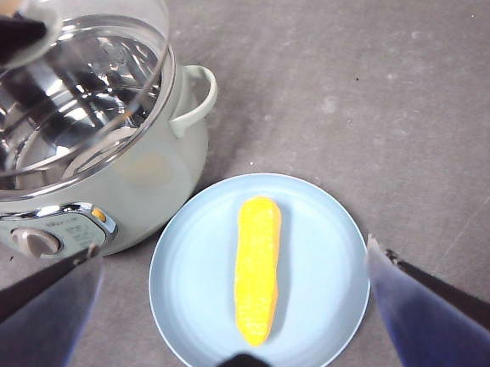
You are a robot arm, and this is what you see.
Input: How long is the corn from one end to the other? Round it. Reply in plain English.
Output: Approximately 13 cm.
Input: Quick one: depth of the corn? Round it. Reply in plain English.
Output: 33 cm or so.
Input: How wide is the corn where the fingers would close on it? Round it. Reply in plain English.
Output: Close to 4 cm.
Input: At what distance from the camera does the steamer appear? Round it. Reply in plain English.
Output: It's 35 cm away.
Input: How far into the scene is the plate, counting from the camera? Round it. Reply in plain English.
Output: I'd estimate 37 cm.
